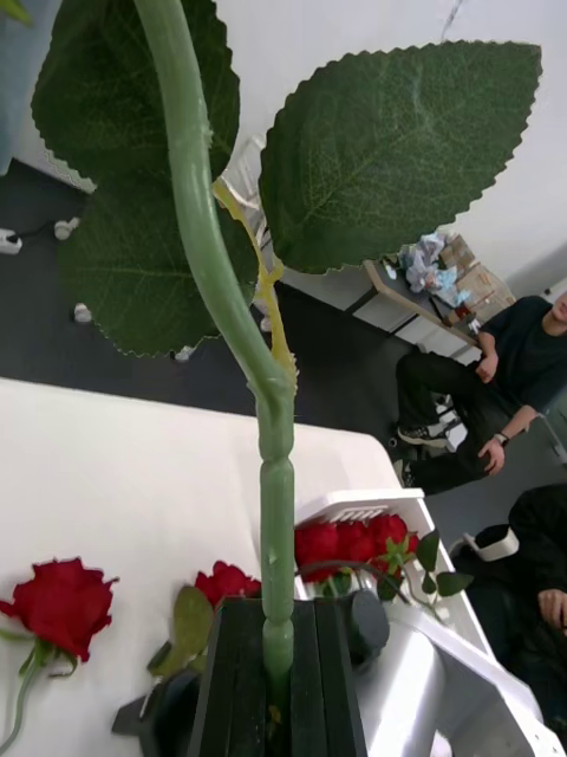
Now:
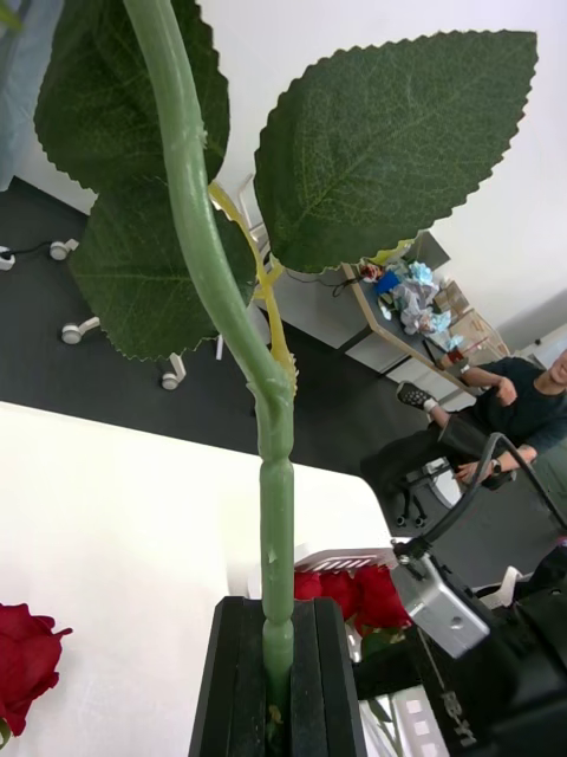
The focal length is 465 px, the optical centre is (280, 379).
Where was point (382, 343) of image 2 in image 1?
[388, 303]
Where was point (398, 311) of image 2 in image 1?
[403, 270]
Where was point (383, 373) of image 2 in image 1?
[391, 332]
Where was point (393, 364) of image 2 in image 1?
[401, 323]
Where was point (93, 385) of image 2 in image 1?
[108, 361]
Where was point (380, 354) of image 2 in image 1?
[388, 313]
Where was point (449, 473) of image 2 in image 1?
[461, 428]
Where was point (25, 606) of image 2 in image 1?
[79, 560]
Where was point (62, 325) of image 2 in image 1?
[74, 305]
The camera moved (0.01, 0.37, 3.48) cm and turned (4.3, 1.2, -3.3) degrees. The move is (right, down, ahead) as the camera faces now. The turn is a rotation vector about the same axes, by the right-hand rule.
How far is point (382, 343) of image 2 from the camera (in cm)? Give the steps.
Match in image 1: (388, 303)
Lens distortion: small
Corrected for the turn = (388, 303) rotated by (-4.3, -1.2, 3.3) degrees = (380, 345)
Parallax in x = 380 - 382 = -2 px, too small to triangulate
Estimated depth ≈ 342.7 cm
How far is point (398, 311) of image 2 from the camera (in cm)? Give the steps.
Match in image 1: (403, 270)
Lens distortion: small
Corrected for the turn = (403, 270) rotated by (-4.3, -1.2, 3.3) degrees = (396, 314)
Parallax in y = 314 - 311 = 3 px, too small to triangulate
Estimated depth ≈ 212.2 cm
